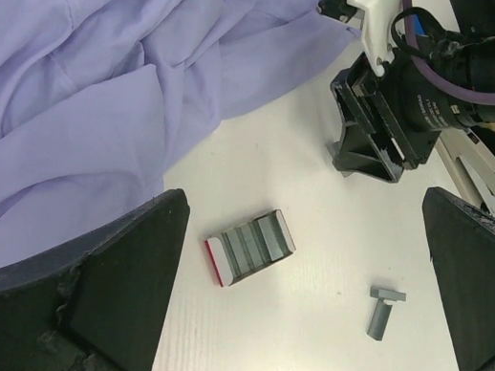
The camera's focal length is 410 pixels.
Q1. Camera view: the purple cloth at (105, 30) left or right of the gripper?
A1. Left.

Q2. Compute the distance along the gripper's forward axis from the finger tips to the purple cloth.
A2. 4.9 inches.

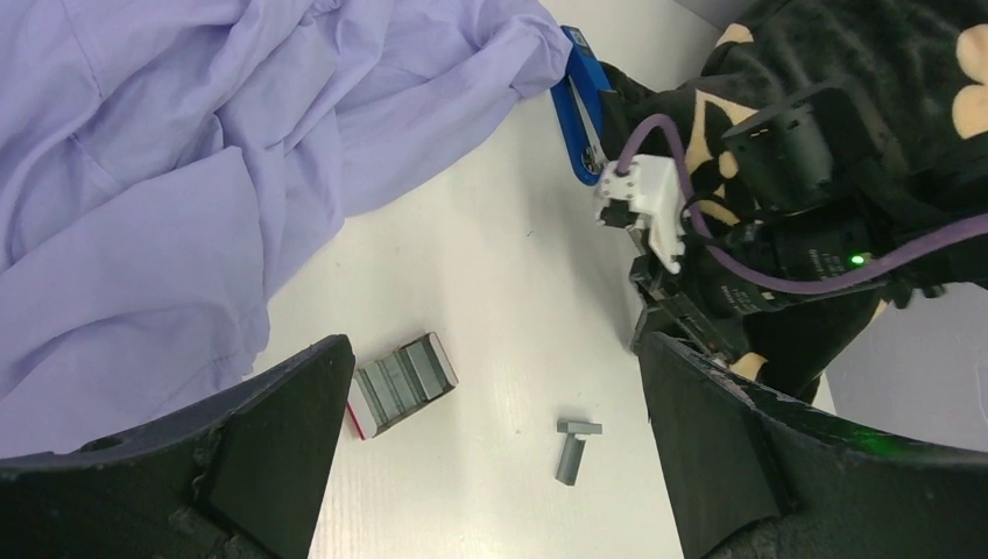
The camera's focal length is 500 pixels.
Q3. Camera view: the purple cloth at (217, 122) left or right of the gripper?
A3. Left.

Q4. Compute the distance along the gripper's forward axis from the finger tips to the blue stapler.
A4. 13.7 inches.

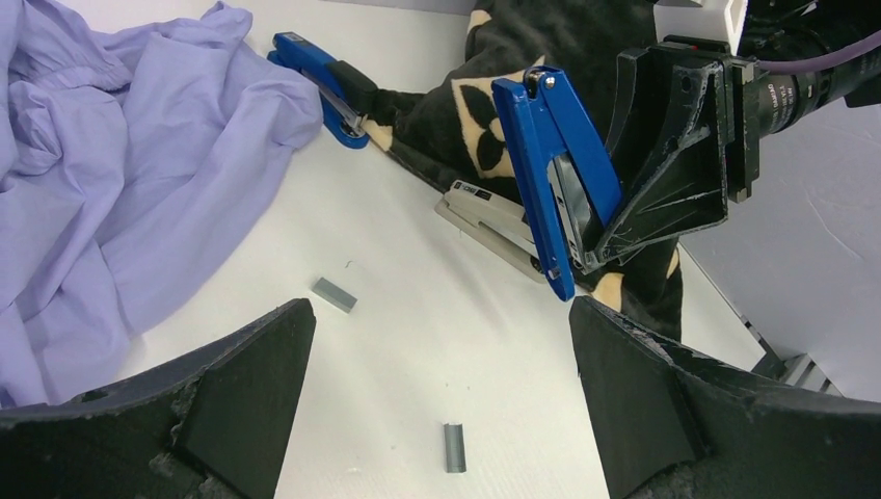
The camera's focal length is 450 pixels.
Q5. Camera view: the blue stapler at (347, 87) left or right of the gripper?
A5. Left.

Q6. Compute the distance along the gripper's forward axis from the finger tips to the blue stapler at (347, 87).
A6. 13.1 inches.

